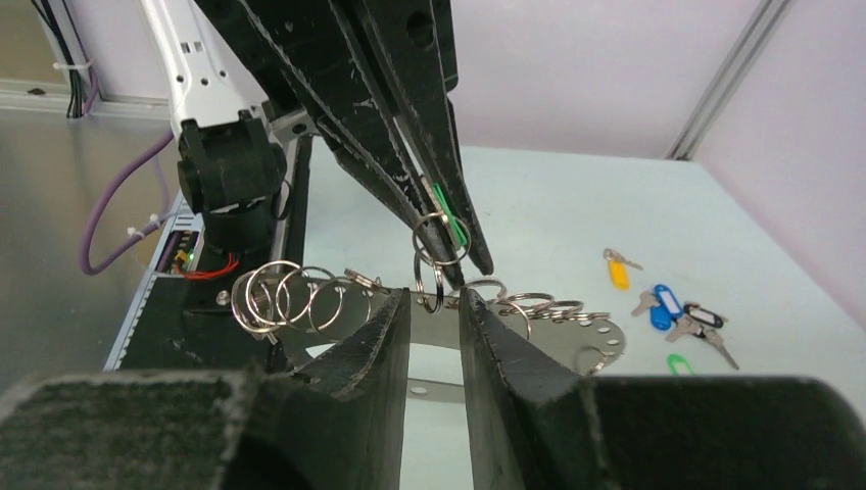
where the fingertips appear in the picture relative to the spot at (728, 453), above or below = above
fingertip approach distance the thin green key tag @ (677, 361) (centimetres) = 12.1
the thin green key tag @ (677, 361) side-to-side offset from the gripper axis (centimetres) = right by 26.1
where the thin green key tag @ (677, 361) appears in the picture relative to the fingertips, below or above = below
